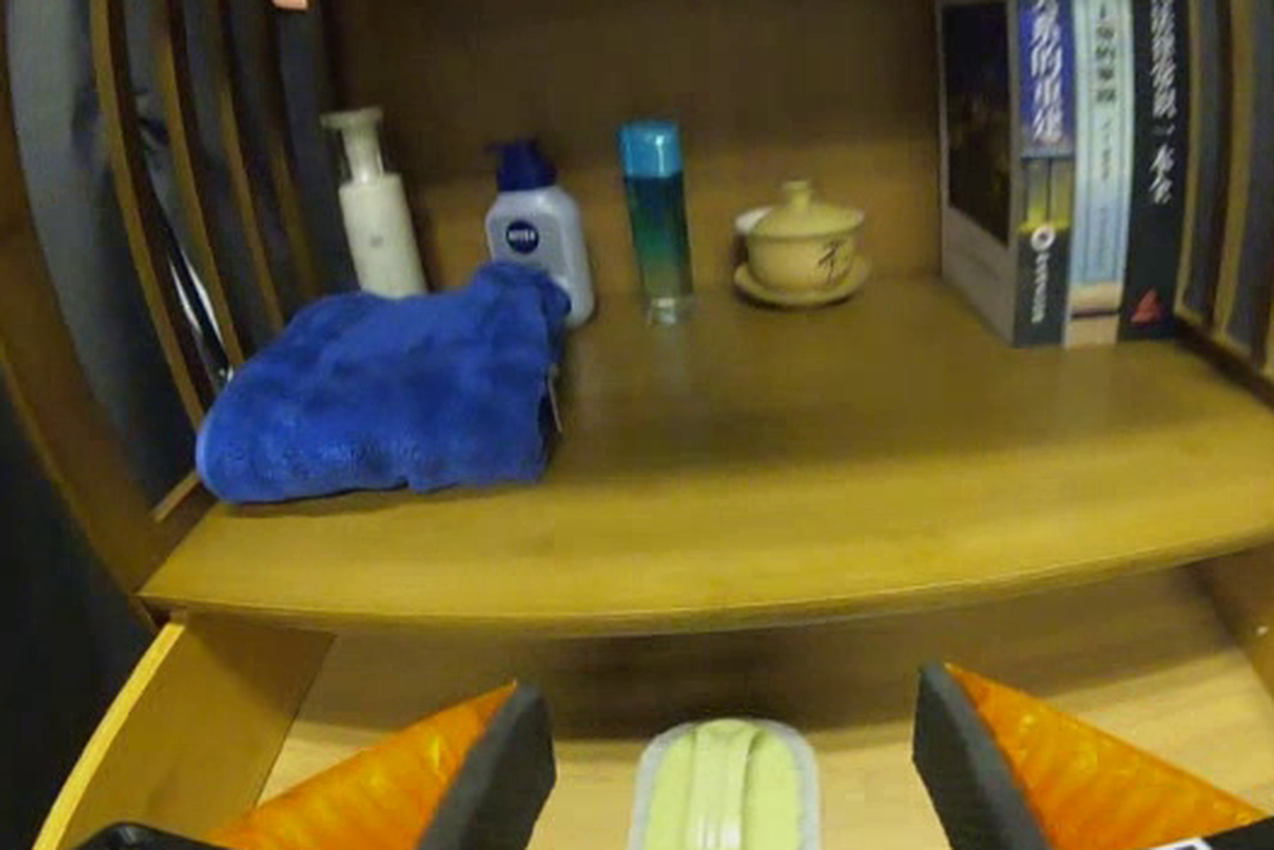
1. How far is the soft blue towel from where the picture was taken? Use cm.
31.4
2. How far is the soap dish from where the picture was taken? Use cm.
23.8
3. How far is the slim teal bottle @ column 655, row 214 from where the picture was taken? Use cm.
48.2
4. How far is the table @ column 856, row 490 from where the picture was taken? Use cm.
32.0
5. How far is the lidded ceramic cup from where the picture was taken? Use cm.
48.5
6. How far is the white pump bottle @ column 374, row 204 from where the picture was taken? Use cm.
46.3
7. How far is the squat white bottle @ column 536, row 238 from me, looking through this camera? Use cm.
48.7
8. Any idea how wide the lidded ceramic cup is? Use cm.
8.0
